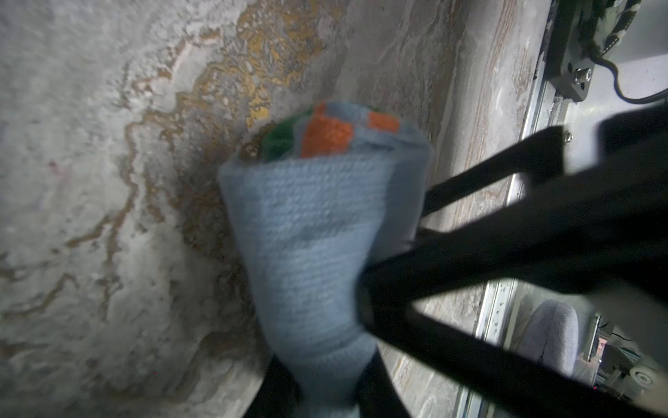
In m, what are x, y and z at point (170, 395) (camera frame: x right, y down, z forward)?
(-0.051, 0.060, 0.075)

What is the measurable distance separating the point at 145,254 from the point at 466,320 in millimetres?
202

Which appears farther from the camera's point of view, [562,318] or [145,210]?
[562,318]

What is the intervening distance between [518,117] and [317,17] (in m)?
0.169

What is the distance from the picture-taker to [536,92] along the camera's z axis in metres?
0.181

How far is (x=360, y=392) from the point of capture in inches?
2.67

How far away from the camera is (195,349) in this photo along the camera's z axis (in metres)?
0.077

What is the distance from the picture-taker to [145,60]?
0.061 metres

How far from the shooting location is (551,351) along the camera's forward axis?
0.622ft

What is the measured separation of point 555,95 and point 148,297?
30.1cm

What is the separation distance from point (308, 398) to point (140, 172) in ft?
0.243

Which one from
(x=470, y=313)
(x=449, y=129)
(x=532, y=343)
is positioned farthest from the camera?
(x=532, y=343)

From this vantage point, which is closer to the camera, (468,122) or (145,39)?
(145,39)

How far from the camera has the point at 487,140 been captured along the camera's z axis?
154mm

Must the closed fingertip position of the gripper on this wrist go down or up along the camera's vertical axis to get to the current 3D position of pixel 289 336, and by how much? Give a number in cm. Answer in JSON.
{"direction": "up", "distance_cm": 1.9}

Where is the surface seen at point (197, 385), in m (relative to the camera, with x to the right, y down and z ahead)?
(-0.044, 0.059, 0.079)

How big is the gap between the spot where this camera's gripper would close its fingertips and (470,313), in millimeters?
139

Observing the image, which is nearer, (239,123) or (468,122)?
(239,123)

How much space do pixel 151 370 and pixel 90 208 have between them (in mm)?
49

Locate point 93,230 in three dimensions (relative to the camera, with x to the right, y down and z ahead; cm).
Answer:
(-6.1, 0.8, 6.0)

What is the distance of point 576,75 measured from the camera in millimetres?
194

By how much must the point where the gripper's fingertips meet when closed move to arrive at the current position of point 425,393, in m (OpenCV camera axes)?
(0.067, 0.074, 0.066)

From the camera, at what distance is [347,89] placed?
3.66 inches

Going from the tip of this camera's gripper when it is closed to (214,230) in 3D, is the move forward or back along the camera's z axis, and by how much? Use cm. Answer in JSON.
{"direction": "back", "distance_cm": 1.9}

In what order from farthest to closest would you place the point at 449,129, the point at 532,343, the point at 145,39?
the point at 532,343 > the point at 449,129 > the point at 145,39

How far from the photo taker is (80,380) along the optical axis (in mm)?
63

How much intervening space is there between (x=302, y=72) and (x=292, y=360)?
3.29 inches
